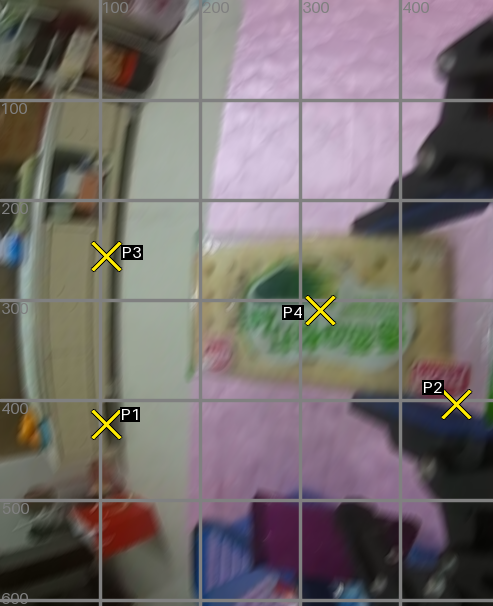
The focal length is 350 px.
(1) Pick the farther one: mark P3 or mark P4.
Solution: mark P3
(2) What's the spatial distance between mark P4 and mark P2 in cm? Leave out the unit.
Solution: 6
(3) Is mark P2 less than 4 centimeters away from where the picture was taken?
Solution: no
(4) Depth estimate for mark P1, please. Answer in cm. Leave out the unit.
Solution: 170
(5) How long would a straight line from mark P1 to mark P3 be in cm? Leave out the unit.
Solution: 91
